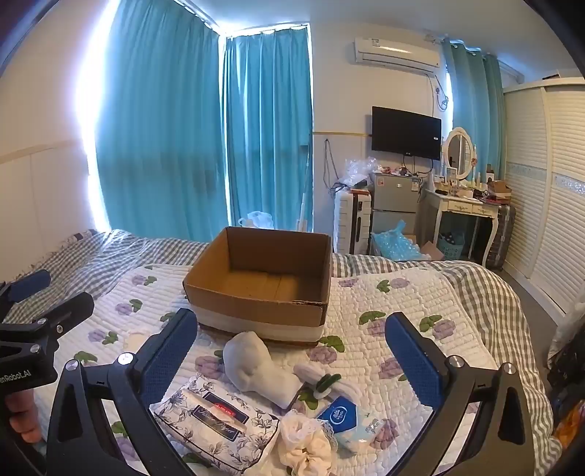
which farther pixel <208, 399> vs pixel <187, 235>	pixel <187, 235>
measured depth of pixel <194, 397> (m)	0.17
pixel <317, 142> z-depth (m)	1.92
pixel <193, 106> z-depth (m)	1.46
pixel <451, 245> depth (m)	1.59
